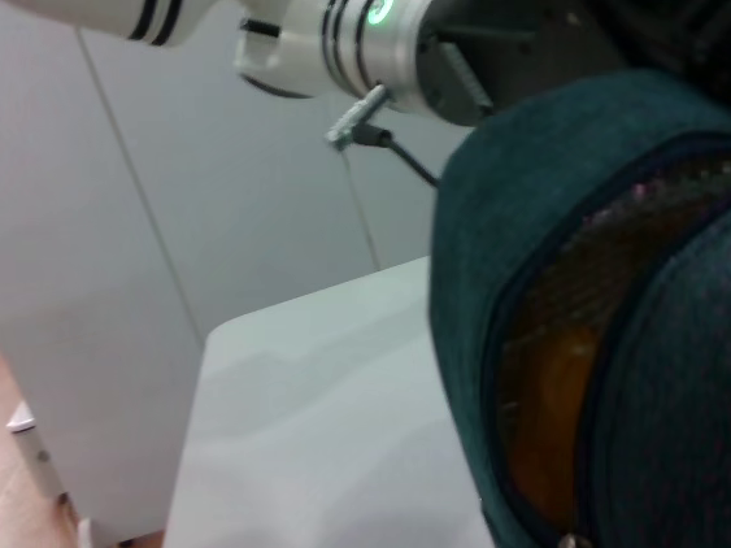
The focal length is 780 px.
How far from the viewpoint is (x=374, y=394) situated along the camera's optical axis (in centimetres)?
49.7

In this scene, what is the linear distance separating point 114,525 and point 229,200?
772mm

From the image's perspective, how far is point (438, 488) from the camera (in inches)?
15.21

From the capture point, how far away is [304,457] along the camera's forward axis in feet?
1.47

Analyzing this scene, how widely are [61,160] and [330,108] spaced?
19.29 inches

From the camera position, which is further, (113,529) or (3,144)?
(113,529)

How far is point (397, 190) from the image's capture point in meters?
1.43

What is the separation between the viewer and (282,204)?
144.8 centimetres

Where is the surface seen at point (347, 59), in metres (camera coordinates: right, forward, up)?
(-0.008, 0.350, 0.096)

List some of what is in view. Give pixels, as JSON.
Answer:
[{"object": "orange mass", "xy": [557, 392]}]

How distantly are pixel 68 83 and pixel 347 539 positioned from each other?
1212 mm

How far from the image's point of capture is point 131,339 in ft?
5.07

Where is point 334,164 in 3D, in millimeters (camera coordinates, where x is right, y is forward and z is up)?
(-56, 1419, 199)

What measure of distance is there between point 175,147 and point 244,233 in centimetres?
19.6

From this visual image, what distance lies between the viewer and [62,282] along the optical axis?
1505 mm

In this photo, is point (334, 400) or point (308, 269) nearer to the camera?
point (334, 400)

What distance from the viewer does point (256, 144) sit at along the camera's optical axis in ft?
4.62

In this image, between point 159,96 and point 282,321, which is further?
point 159,96
